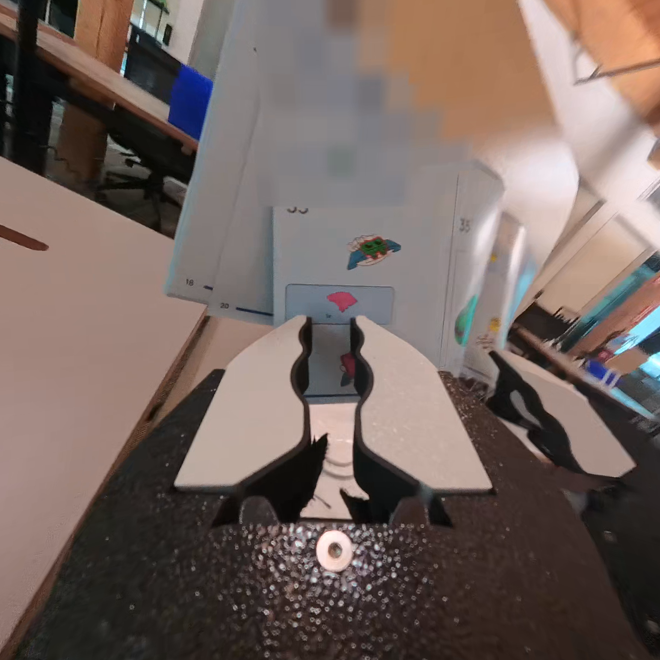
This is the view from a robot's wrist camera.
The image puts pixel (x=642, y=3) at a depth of 274.9 centimetres.
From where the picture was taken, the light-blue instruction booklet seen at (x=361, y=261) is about 14.6 centimetres away.
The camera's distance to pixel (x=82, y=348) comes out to 23.2 centimetres.
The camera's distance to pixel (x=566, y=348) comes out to 473.9 centimetres.
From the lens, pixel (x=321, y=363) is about 14.2 centimetres away.
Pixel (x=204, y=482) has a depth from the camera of 6.2 centimetres.
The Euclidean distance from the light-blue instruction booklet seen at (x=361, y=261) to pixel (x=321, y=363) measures 5.2 centimetres.
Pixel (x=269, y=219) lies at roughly 13.5 centimetres from the camera.
